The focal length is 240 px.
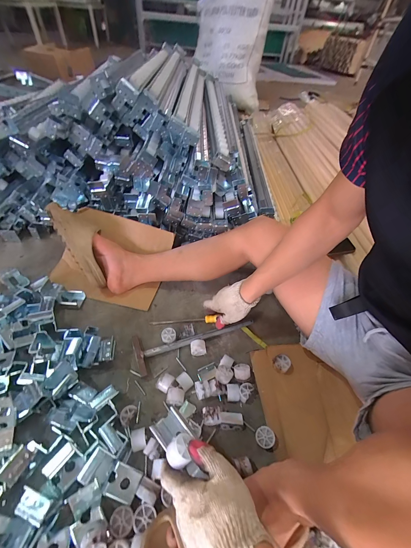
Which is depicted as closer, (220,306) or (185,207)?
(220,306)

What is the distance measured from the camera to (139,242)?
70.1cm

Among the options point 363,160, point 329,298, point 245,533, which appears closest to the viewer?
point 245,533

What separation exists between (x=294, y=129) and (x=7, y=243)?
5.004 ft

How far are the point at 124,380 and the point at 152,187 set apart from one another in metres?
0.504

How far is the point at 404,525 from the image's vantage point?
0.560 feet

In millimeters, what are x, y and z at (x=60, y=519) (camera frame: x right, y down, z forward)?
(-226, 384, 379)

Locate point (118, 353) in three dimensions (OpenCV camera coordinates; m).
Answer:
(-0.202, 0.183, 0.561)

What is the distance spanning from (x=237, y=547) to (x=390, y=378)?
310 millimetres

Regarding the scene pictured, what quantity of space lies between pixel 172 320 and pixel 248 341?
0.200 m

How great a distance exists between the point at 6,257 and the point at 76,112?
0.478 metres

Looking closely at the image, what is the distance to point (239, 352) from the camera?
58.5 centimetres

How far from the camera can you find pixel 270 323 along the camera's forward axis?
65.4cm

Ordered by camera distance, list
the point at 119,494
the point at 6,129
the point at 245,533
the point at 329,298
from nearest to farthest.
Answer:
the point at 245,533 < the point at 119,494 < the point at 329,298 < the point at 6,129

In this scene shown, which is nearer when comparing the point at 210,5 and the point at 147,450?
the point at 147,450

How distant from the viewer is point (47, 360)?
49.6 cm

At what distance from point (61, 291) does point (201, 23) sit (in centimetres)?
179.3

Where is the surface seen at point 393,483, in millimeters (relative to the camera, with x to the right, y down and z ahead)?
(146, 163, 188)

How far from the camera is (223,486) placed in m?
0.276

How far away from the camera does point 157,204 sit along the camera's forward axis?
727 millimetres

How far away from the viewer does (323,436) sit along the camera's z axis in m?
0.469

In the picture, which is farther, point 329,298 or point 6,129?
point 6,129

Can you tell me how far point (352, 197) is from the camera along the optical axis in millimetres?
373
